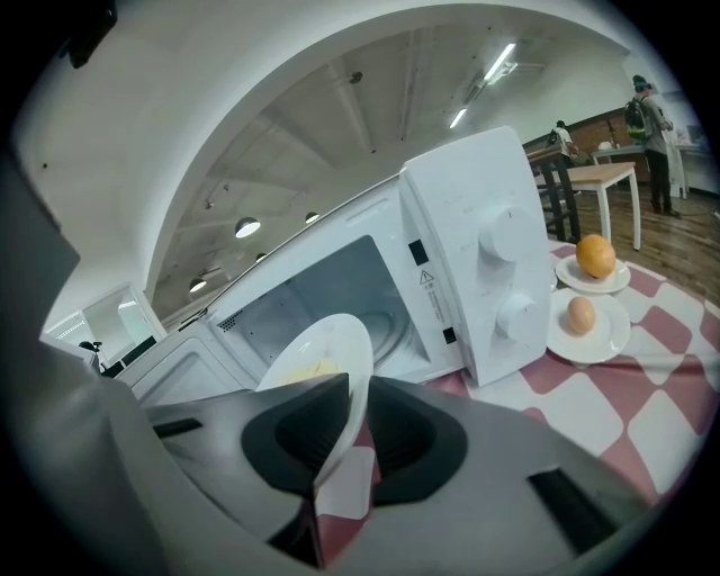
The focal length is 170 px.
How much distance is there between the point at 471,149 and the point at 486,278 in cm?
9.1

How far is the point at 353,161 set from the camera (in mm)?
4231

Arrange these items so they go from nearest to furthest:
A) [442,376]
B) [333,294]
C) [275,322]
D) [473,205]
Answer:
1. [473,205]
2. [442,376]
3. [275,322]
4. [333,294]

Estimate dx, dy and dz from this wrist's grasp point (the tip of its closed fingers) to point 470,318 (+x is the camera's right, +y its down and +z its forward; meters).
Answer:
(0.100, -0.028, 0.018)

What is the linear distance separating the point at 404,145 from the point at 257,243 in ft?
18.03

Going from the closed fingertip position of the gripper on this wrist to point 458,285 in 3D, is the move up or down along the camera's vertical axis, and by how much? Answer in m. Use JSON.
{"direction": "up", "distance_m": 0.056}

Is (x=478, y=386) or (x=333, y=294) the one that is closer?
(x=478, y=386)

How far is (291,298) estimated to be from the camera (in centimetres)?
43.6

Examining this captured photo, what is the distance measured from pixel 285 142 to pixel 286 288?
3632 millimetres

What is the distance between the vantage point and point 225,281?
463.1 cm

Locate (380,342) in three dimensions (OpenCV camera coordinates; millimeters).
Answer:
(38, 91, 278)

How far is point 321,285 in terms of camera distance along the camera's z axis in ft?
1.47

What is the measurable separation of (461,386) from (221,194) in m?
4.27

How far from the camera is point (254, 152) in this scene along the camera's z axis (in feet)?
7.45

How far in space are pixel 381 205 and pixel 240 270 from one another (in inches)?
234.55

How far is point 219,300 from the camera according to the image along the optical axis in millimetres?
195

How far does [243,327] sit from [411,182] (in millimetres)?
329

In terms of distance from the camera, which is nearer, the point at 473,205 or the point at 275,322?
the point at 473,205

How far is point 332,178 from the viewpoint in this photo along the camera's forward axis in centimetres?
445.4

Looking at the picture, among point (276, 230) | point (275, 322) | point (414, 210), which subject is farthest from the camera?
point (276, 230)

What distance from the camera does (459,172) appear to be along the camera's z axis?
3.45 inches

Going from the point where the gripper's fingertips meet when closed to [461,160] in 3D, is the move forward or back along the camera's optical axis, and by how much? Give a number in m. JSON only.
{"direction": "back", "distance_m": 0.022}

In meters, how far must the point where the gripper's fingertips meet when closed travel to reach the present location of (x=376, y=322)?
0.24

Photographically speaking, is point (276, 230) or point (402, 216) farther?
point (276, 230)

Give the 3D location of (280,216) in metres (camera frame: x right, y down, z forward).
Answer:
(-2.521, -2.346, 4.995)

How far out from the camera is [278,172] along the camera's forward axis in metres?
3.19

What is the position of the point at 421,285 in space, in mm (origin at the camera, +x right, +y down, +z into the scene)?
(59, -3, 152)
